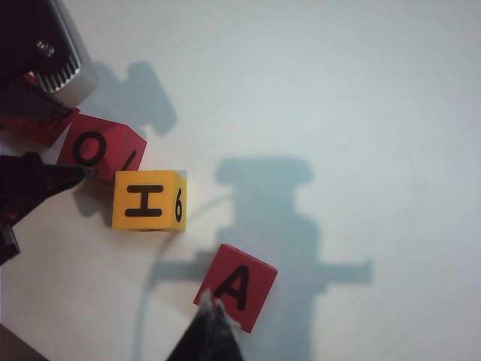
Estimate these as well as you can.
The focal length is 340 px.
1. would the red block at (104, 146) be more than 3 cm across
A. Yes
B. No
A.
